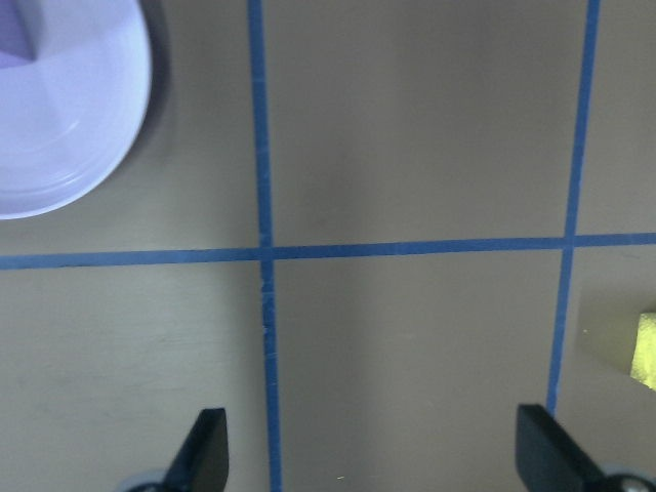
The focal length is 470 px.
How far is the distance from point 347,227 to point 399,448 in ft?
0.65

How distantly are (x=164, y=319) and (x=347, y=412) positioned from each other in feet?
0.54

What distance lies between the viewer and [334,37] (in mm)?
324

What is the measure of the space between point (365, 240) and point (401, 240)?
0.03 metres

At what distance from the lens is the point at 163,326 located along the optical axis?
0.35 m

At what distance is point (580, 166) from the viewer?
368mm

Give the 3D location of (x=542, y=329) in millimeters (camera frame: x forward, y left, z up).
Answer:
(396, -174, -72)

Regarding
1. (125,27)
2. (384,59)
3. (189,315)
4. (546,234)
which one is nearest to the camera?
(125,27)

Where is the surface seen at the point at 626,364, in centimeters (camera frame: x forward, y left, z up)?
(41.4, -25.7, -10.6)

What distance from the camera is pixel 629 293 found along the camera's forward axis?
1.308 ft

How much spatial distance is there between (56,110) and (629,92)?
0.41 metres

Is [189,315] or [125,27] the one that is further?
[189,315]

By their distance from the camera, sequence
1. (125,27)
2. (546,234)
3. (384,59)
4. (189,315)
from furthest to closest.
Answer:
(546,234) → (189,315) → (384,59) → (125,27)

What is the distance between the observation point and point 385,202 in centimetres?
35.4

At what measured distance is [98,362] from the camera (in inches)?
13.92

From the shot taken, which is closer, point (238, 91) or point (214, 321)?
point (238, 91)

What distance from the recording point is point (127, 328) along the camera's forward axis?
1.150ft

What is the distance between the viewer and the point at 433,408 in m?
0.40

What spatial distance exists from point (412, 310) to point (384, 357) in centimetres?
4.5

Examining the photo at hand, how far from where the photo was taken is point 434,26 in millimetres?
331

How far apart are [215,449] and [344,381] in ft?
0.86

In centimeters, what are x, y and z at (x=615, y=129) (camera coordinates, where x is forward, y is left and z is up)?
(36.5, -21.8, 8.8)

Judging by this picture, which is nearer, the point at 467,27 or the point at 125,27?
the point at 125,27
